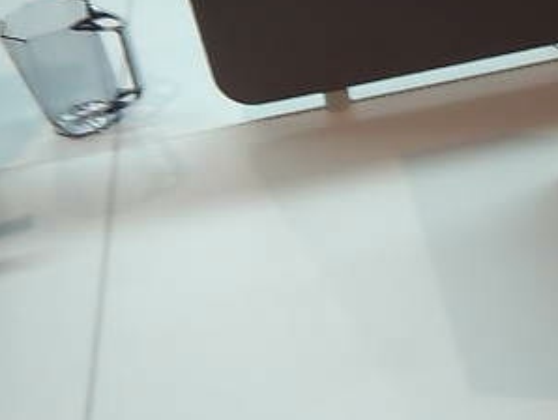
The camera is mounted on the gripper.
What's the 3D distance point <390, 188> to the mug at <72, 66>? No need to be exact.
30cm
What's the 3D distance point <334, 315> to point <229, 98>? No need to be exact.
26cm
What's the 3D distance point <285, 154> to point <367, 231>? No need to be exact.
13cm
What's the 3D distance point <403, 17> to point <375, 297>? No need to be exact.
26cm
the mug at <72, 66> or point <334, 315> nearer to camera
point <334, 315>
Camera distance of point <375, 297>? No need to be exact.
57cm
